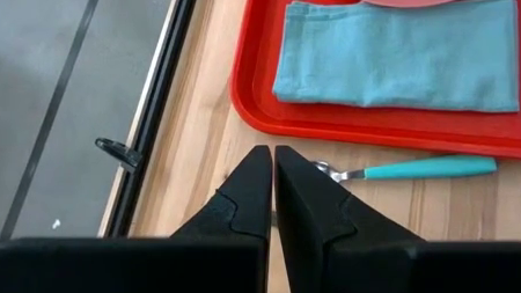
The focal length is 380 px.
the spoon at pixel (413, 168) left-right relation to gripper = right
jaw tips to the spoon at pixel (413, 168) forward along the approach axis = 0.21m
